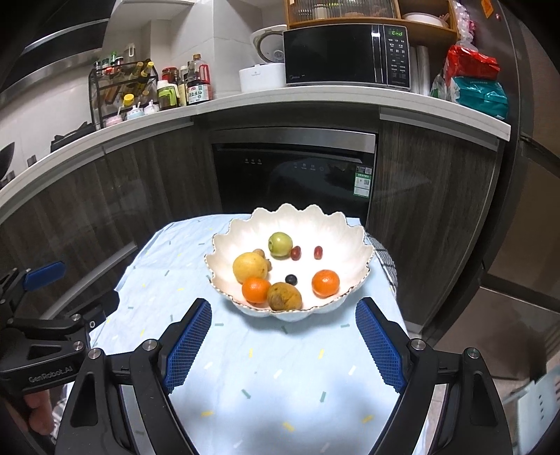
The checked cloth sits 39.2 cm from the camera.
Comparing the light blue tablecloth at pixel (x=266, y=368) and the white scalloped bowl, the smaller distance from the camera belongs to the light blue tablecloth.
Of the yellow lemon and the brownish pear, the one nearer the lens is the brownish pear.
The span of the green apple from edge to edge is 4.7 cm.
